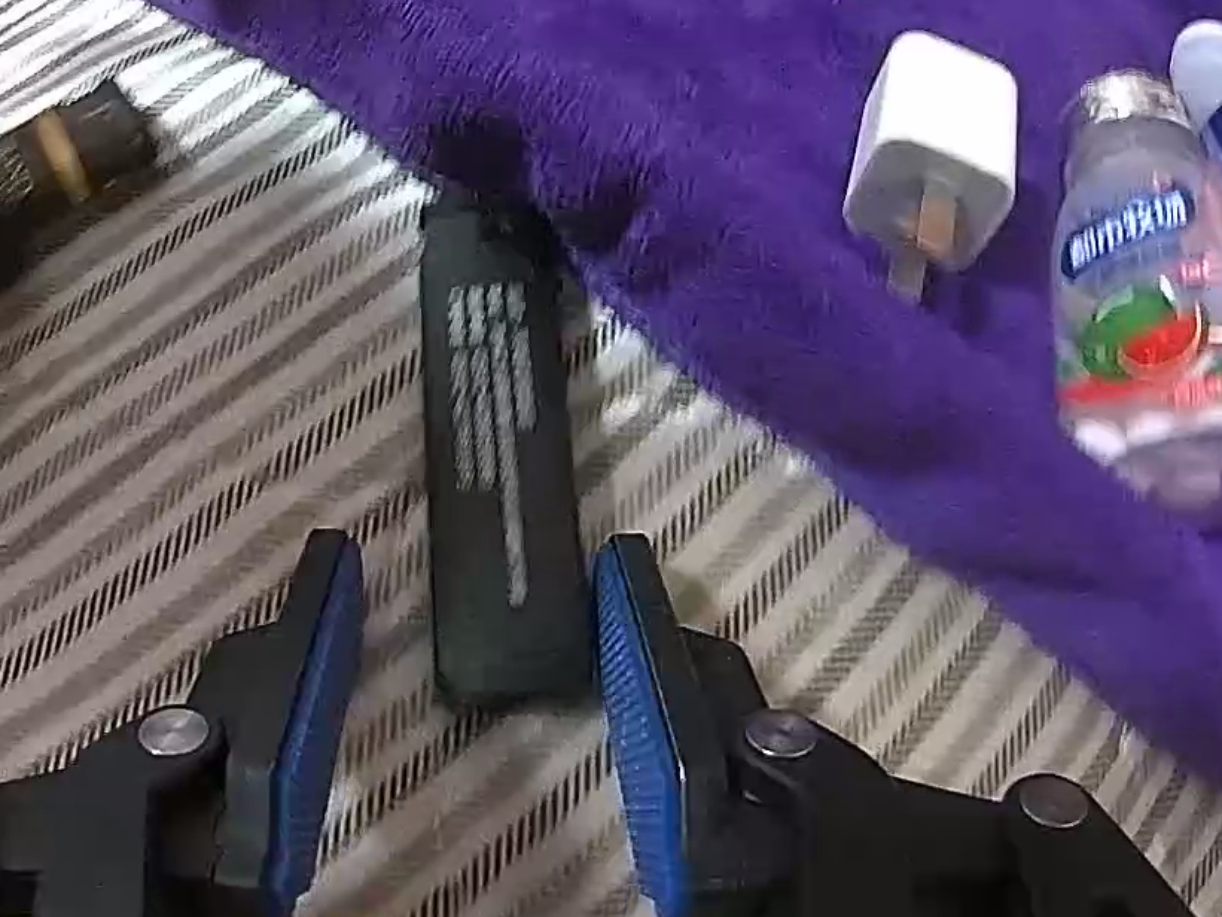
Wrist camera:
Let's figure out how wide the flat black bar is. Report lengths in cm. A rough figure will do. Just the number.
2
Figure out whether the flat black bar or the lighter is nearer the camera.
flat black bar
